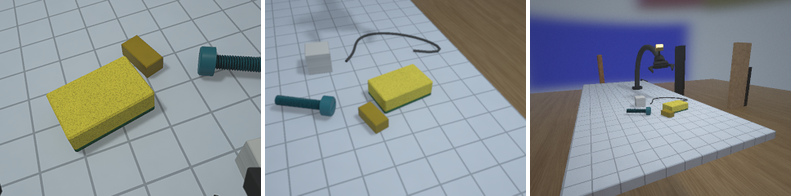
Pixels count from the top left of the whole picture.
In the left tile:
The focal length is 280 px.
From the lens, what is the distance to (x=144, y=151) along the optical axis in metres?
0.32

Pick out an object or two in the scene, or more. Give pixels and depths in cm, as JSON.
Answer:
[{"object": "sponge", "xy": [101, 102], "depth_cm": 31.7}, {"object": "bolt", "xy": [239, 63], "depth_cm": 34.5}]

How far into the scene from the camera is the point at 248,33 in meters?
0.41

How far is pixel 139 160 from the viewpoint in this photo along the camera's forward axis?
313mm

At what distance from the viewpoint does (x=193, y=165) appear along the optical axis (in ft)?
1.00

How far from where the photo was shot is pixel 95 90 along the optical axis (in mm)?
327

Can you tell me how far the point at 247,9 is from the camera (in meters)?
0.44

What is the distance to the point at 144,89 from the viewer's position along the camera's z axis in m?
0.32

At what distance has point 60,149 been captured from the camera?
1.077 feet
